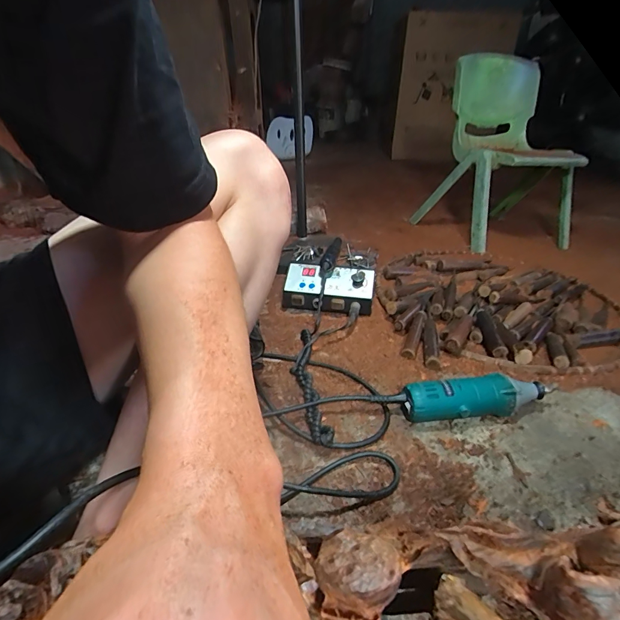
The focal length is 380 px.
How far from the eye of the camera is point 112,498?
0.287 meters

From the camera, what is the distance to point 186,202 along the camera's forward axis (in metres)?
0.254

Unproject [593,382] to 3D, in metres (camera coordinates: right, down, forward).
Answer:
(0.452, 0.116, 0.602)

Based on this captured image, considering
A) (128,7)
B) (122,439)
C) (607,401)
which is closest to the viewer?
(128,7)

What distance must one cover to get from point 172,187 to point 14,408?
20.9 centimetres

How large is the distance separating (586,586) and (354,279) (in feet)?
2.154

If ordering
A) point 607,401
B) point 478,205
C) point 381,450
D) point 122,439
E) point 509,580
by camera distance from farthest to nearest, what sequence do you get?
point 478,205 > point 607,401 > point 381,450 > point 122,439 > point 509,580

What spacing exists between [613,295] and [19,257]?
49.81 inches

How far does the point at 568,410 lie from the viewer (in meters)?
0.541

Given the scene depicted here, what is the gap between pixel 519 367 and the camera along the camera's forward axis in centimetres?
61.1

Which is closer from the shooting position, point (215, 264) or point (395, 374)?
point (215, 264)

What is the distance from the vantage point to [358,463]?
0.454 metres

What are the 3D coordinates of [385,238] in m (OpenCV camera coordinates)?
(0.242, -0.229, 1.207)

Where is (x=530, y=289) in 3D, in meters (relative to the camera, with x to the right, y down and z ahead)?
(0.512, -0.048, 0.877)

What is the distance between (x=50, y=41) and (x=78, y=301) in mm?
191

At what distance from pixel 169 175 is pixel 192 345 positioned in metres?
0.121

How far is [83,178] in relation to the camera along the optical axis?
0.757 ft

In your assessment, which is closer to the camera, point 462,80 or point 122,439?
point 122,439

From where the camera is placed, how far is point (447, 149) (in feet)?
7.680

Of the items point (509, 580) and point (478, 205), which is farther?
point (478, 205)

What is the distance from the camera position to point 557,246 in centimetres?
122.3

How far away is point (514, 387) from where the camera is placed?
19.97 inches

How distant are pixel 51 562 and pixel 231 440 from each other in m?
0.126
